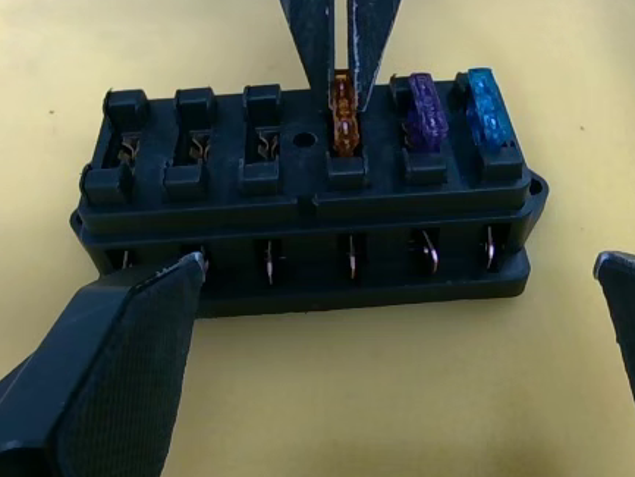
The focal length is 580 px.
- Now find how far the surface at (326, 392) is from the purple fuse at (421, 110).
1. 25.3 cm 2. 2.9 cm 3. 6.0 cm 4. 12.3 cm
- 3.
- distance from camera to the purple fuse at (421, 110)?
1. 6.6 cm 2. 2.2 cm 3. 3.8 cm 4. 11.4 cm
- 4.
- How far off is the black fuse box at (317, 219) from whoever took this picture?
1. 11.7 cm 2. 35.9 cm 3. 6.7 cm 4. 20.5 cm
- 1.
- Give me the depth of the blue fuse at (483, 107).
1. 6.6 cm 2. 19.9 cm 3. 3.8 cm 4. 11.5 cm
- 4.
